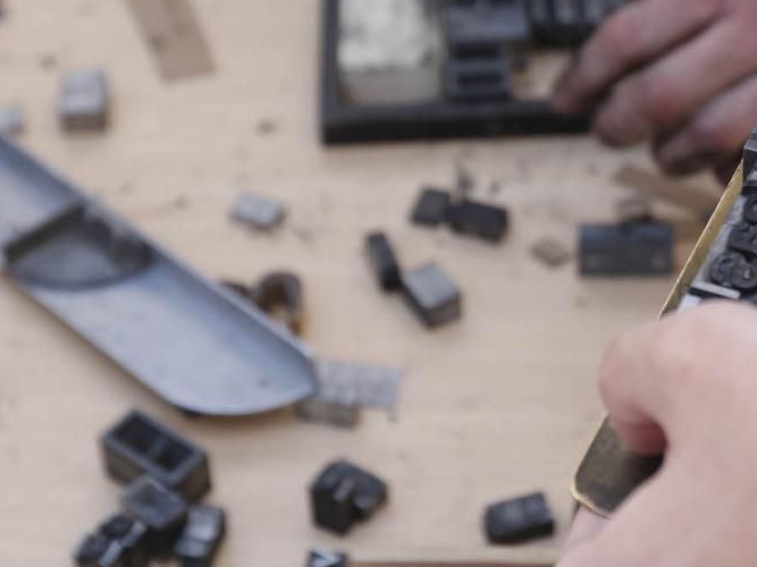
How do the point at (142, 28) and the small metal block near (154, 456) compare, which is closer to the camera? The small metal block near (154, 456).
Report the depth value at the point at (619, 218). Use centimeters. 75.9 cm.
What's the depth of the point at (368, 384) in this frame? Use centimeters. 70.0 cm.
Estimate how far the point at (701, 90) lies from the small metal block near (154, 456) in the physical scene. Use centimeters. 23.4 cm.
